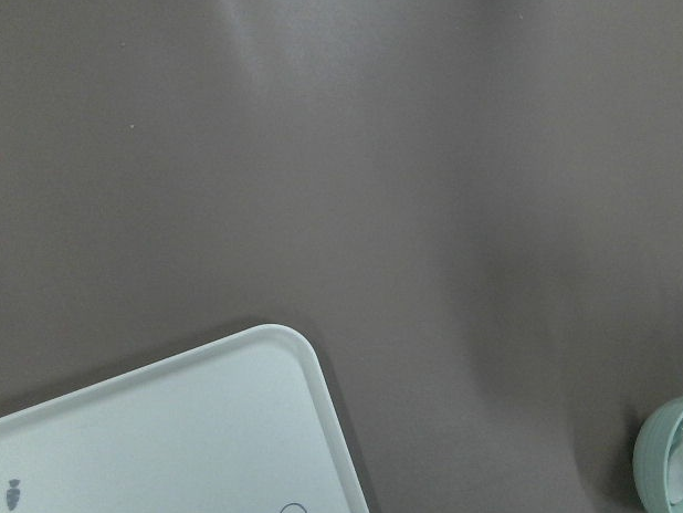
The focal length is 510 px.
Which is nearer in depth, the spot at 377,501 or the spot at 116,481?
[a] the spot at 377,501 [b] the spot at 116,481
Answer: [b]
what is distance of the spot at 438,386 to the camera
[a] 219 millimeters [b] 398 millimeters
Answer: [b]
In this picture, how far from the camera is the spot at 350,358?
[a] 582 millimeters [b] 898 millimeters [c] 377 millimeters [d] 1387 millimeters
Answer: [c]
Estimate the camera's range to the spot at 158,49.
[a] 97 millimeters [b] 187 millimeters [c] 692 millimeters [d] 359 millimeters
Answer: [d]
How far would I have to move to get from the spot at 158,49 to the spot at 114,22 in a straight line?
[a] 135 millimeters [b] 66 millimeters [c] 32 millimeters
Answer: [c]
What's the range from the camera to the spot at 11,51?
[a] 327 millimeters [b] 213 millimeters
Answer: [a]
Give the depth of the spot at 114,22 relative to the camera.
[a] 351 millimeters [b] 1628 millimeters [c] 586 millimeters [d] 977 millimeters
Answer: [a]
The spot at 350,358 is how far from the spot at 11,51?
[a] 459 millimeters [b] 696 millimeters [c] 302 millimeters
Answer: [c]
